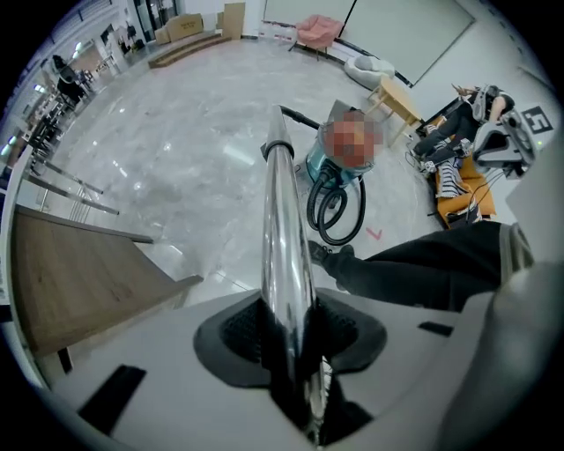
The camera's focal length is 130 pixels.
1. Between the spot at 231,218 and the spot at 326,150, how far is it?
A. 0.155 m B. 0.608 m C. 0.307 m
B
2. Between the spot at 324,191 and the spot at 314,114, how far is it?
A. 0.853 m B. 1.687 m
A
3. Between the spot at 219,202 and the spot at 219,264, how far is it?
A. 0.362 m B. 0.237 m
A
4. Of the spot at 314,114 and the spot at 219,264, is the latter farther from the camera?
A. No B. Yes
A
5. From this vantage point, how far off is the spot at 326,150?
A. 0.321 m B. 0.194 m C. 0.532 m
C
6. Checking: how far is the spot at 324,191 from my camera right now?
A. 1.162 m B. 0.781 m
B
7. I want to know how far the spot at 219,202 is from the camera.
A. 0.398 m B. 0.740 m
B
